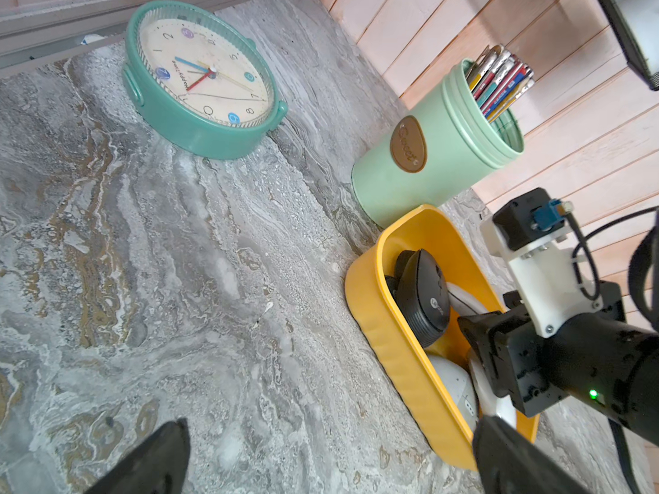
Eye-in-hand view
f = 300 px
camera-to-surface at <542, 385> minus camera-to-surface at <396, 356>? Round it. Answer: roughly -5 cm
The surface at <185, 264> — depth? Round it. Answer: roughly 23 cm
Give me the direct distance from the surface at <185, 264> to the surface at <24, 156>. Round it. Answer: roughly 11 cm
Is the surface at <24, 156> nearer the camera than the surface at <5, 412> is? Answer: no
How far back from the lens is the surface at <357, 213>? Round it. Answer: roughly 36 cm
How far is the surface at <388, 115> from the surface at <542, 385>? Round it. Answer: roughly 41 cm
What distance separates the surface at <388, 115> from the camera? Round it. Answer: roughly 49 cm
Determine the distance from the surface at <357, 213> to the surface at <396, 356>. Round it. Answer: roughly 16 cm
